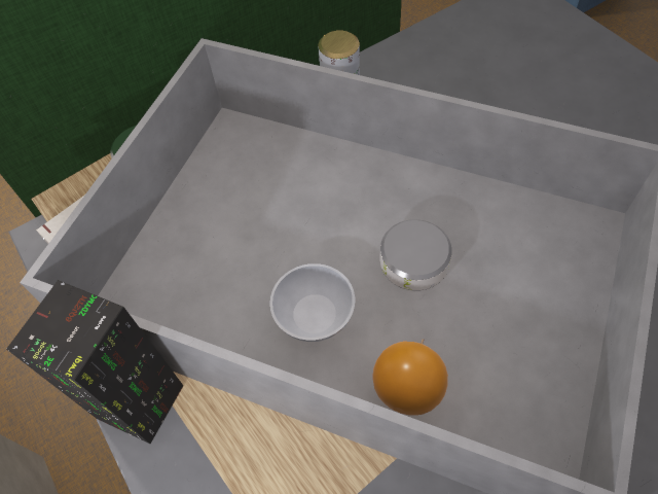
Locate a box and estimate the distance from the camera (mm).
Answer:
[99, 360], 504 mm

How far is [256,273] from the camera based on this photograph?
0.751 meters

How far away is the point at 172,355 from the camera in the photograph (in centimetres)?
63.2

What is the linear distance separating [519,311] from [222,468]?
377mm

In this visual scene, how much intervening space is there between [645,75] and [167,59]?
833 mm

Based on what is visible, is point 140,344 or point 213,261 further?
point 213,261

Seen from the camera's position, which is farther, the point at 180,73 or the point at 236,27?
the point at 236,27

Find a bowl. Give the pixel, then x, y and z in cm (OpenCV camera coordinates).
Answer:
(313, 302), at (-1.9, 6.6, 72.1)

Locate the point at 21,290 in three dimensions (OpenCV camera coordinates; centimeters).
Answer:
(-78.1, 11.1, 153.1)

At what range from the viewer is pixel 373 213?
79.0cm

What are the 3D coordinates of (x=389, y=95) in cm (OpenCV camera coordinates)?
(7.5, -19.0, 75.7)

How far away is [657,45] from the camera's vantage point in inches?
74.11

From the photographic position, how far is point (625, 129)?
2.783 ft

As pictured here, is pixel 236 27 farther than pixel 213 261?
Yes

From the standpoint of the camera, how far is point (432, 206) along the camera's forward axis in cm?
79.1

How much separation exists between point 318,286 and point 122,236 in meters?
0.257

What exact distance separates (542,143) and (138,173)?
1.629 ft

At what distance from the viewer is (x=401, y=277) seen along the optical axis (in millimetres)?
704

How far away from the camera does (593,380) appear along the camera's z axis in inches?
25.86
